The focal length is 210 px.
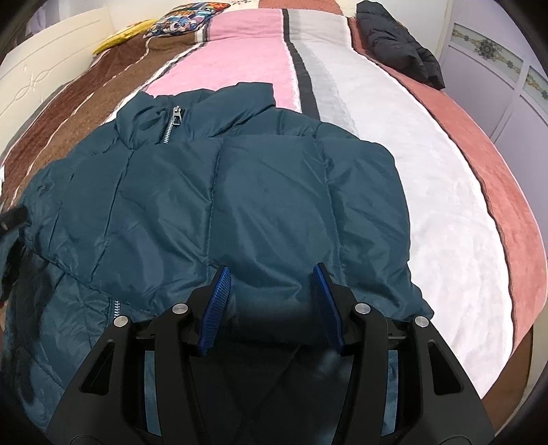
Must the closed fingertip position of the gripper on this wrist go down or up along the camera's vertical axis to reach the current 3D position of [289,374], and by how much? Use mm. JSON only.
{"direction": "down", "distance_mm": 67}

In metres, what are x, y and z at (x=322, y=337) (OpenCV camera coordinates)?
(0.034, 0.079, 0.123)

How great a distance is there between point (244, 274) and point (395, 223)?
0.13 m

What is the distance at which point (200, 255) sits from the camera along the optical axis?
0.14 metres

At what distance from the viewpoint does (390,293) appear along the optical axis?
0.13 metres

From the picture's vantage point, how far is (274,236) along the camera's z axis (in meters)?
0.15

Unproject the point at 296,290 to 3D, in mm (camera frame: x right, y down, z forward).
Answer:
(16, 47, 136)

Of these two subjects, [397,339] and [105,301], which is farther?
[105,301]

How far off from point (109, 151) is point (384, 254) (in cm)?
31.3

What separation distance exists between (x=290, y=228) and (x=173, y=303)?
101mm

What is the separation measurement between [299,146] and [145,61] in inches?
37.87

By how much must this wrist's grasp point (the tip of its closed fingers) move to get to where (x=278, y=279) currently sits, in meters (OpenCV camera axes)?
(0.004, 0.003, 0.009)

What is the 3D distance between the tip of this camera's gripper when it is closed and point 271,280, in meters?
0.01

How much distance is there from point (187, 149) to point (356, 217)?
0.556 ft

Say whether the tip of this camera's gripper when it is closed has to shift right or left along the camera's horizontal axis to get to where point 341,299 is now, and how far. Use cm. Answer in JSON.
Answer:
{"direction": "right", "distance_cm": 2.9}

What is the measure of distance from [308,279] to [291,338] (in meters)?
0.04

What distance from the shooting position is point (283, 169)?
7.15 inches

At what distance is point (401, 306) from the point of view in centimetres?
12.3

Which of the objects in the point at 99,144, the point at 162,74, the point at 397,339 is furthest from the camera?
the point at 162,74

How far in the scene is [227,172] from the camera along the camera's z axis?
0.17 meters

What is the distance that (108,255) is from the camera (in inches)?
5.36

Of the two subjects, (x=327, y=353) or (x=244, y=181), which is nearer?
(x=327, y=353)

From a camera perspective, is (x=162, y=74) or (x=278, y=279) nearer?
(x=278, y=279)

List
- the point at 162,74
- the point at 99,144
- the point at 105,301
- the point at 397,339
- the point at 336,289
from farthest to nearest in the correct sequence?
1. the point at 162,74
2. the point at 99,144
3. the point at 105,301
4. the point at 336,289
5. the point at 397,339

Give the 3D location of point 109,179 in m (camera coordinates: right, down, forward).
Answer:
(-0.170, -0.043, 0.170)

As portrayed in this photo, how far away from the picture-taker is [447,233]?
19.6cm

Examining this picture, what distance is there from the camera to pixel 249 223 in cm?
15.4
